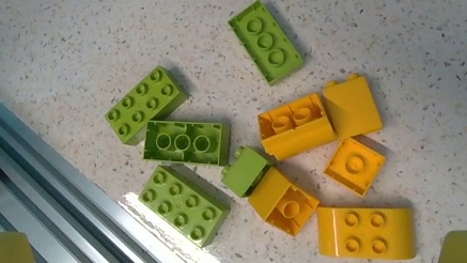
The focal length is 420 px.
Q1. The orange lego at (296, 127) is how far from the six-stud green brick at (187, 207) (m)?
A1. 0.101 m

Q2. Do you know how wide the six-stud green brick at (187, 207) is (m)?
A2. 0.033 m

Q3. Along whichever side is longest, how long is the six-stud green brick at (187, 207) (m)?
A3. 0.066 m

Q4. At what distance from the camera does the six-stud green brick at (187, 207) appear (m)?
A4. 0.307 m

